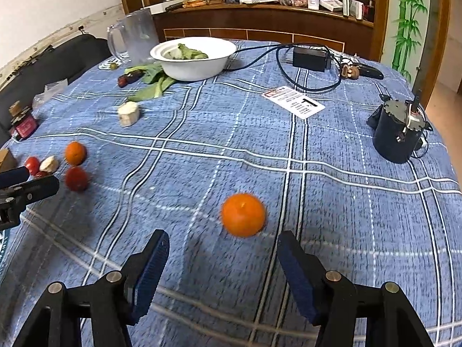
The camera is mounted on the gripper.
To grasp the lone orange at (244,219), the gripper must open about three centimetres.
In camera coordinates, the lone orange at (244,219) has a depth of fifteen centimetres.
